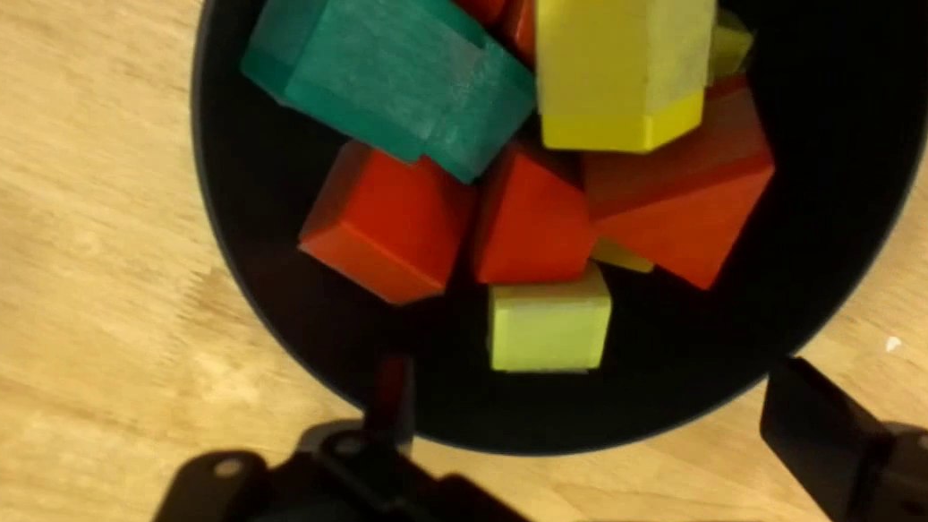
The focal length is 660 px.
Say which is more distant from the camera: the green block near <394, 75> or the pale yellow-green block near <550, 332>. Looks like the pale yellow-green block.
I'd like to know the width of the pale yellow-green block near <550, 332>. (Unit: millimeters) Probably around 35 mm.
